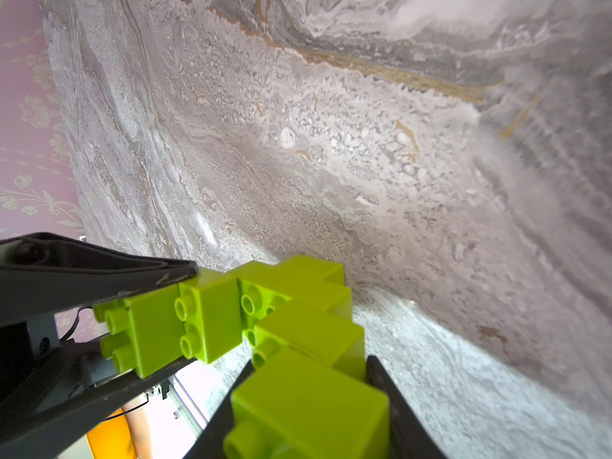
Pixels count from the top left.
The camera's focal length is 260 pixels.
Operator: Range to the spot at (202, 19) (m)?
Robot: About 0.159 m
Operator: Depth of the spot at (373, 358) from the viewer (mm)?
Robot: About 93 mm
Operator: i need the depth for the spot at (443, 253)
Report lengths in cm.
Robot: About 9.9 cm
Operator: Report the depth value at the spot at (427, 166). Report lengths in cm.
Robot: About 9.6 cm
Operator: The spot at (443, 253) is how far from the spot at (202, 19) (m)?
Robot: About 0.186 m
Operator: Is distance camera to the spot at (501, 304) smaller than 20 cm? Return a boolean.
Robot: True
